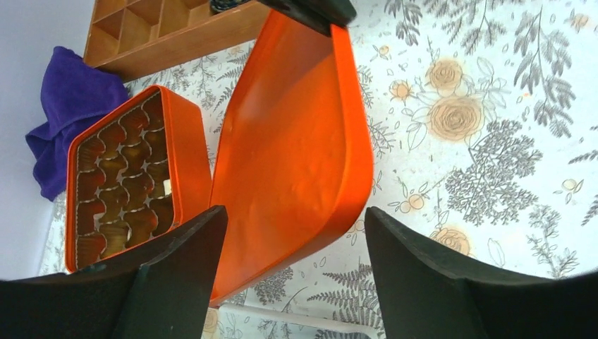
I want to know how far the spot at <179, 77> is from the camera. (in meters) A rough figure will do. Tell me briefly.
The z-distance from the camera to the spot at <179, 77> is 0.43 m.
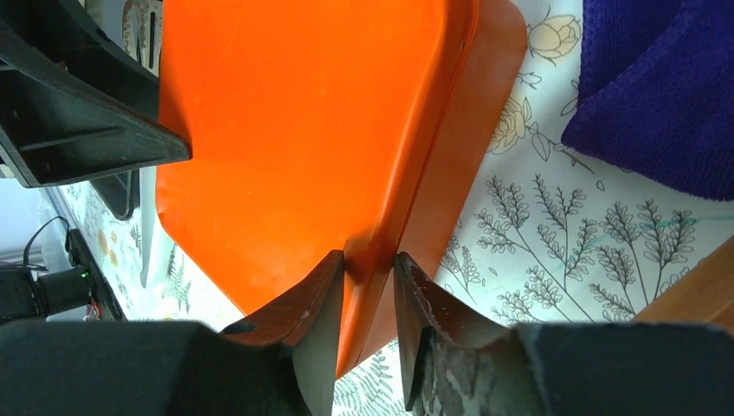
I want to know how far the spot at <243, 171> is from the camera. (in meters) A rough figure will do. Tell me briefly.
The z-distance from the camera to the spot at <243, 171> is 0.18 m.
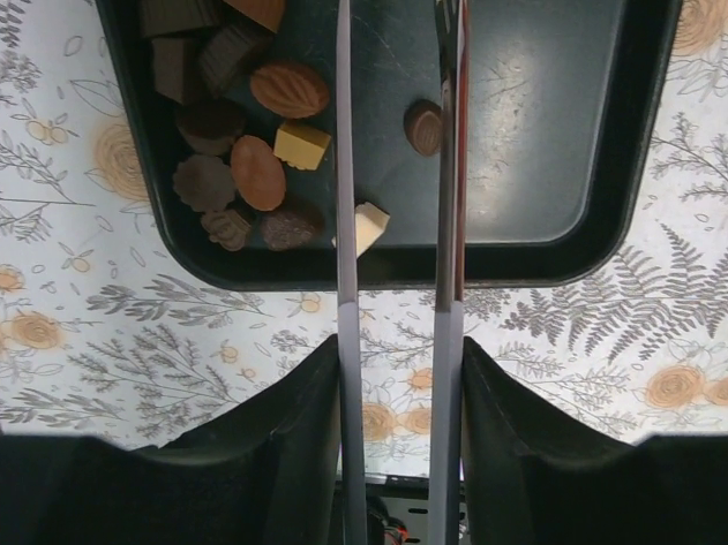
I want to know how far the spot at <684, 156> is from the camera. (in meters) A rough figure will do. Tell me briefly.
The z-distance from the camera to the spot at <684, 156> is 0.25 m.
